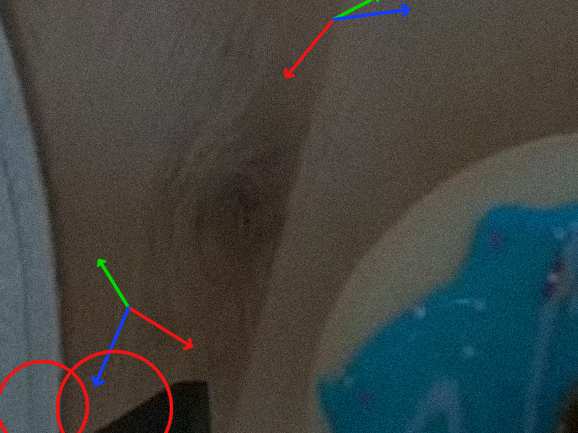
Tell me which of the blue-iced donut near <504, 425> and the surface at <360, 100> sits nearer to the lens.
the blue-iced donut near <504, 425>
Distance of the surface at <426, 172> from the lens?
12.6 cm
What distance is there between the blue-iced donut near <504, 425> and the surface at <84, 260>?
6.8 cm
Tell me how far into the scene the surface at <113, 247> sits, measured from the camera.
13.3 cm
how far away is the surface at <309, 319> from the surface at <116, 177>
3.6 cm
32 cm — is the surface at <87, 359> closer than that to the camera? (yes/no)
yes
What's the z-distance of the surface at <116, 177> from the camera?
13.2 cm
